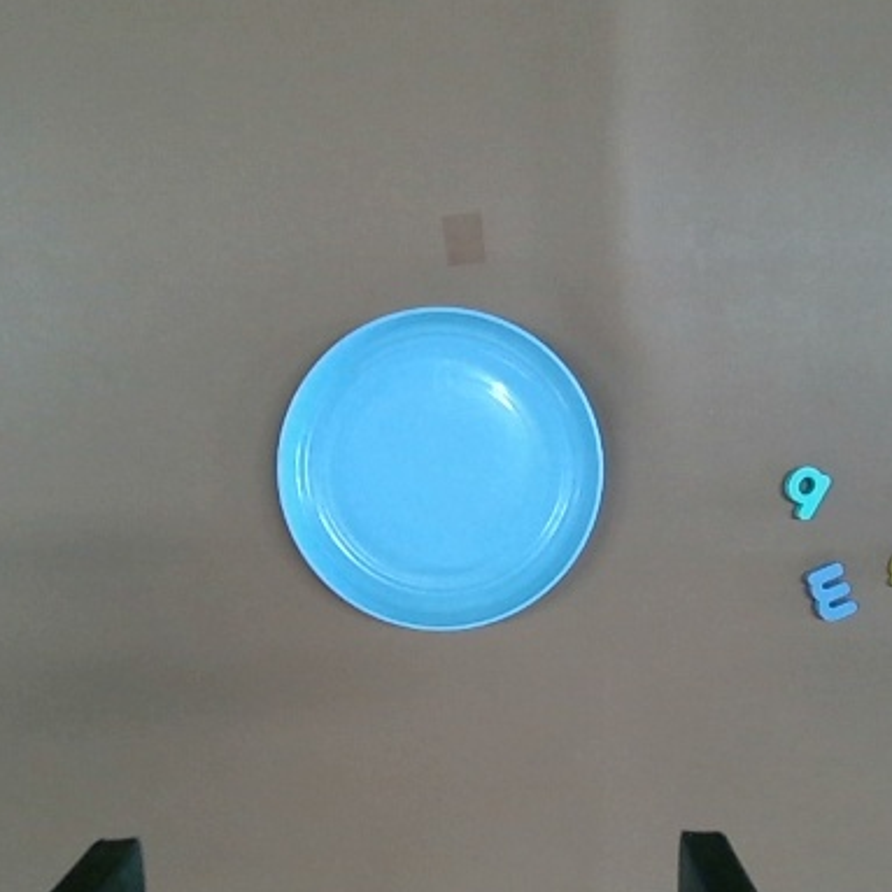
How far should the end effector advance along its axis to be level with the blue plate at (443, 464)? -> 411 mm.
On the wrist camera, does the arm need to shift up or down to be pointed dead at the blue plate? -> Up.
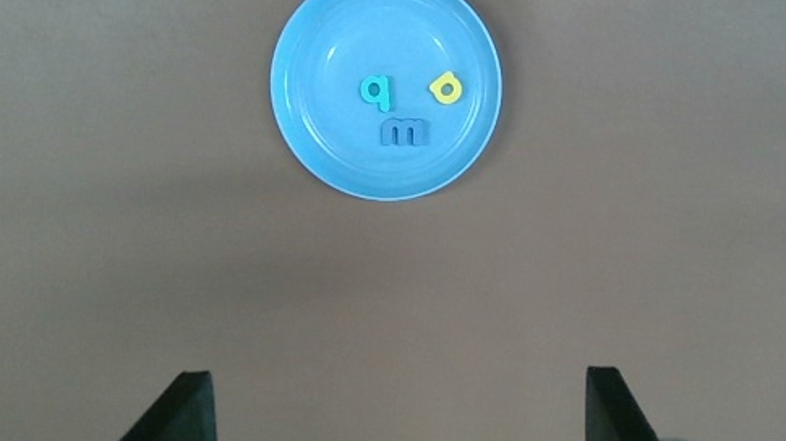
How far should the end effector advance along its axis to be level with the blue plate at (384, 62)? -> 399 mm.
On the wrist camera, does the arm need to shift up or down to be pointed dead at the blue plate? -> Up.
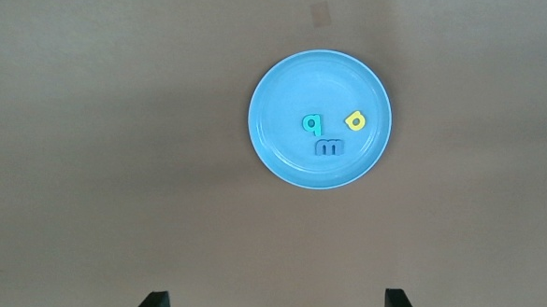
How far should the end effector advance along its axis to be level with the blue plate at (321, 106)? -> 362 mm.
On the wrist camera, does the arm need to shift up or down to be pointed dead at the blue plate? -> Up.
